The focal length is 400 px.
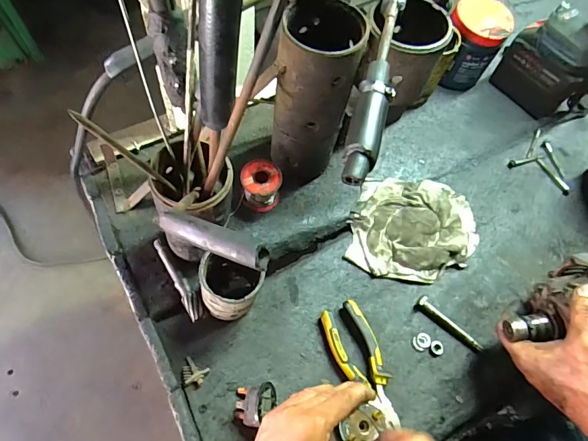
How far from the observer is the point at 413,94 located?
472 millimetres

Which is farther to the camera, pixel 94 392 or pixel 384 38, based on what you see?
pixel 94 392

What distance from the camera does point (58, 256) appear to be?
4.673 ft

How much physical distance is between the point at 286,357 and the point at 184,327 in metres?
0.130

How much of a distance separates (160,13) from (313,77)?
167 millimetres

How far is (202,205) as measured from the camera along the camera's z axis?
1.228ft

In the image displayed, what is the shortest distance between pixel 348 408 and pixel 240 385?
0.482ft

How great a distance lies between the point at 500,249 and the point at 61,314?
1365 mm

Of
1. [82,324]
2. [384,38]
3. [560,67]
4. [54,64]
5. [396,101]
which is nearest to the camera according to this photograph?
[384,38]

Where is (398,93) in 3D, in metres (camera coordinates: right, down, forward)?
(0.117, -0.142, 0.461)

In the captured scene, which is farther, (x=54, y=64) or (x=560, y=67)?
(x=54, y=64)

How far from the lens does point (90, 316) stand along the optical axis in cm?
136.5

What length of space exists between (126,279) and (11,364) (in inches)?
41.86

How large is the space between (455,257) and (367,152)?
0.972 feet

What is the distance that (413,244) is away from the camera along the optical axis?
563mm

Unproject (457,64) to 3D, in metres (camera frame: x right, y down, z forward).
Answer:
(0.261, -0.251, 0.667)

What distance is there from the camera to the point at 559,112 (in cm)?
72.4

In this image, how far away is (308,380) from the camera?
49.3 cm

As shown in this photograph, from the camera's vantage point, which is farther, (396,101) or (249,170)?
(249,170)

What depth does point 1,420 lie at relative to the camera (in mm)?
1124

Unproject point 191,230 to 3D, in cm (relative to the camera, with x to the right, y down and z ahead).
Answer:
(-6.5, 0.6, 25.1)

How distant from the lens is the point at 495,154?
662 mm

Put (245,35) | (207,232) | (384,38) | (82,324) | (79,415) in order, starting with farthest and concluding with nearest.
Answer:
(82,324) > (79,415) > (245,35) > (384,38) > (207,232)
